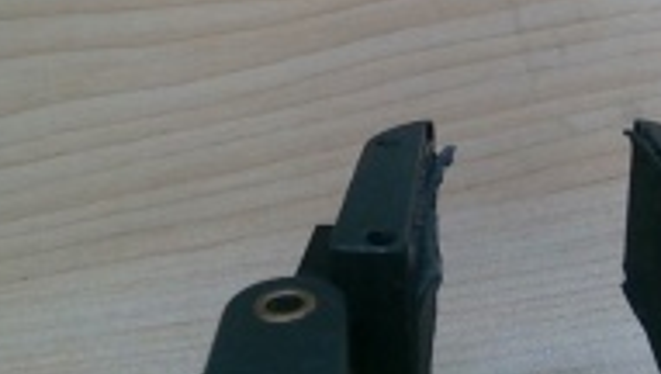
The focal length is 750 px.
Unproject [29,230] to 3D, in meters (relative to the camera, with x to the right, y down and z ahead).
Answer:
(-0.062, 0.009, 0.171)

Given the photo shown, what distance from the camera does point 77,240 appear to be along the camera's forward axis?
168 millimetres

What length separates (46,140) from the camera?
183 millimetres

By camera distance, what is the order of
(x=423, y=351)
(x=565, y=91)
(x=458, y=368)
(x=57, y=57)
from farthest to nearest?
1. (x=57, y=57)
2. (x=565, y=91)
3. (x=458, y=368)
4. (x=423, y=351)

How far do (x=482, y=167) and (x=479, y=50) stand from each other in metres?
0.033

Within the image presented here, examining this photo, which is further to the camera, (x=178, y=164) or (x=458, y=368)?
(x=178, y=164)

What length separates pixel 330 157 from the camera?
0.555 ft

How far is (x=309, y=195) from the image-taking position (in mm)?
165

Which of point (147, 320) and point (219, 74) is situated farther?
point (219, 74)

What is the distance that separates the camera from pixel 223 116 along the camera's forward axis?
0.588 feet

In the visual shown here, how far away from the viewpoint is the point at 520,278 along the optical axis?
148 millimetres

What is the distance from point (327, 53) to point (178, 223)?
0.053 meters

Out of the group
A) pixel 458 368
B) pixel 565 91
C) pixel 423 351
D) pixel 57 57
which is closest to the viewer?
pixel 423 351

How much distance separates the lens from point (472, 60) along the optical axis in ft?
0.580

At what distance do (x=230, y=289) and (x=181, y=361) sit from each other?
0.016 m

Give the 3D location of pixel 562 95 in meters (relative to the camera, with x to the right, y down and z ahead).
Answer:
(0.054, -0.021, 0.168)

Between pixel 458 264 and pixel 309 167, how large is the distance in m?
0.040

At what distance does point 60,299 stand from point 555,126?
0.110m

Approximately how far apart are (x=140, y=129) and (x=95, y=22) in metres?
0.037

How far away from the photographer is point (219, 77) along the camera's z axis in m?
0.185

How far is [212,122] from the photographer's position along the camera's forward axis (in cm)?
17.8

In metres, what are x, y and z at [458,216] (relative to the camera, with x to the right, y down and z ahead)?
(0.027, 0.006, 0.157)

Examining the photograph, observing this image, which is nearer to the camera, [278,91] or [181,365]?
[181,365]
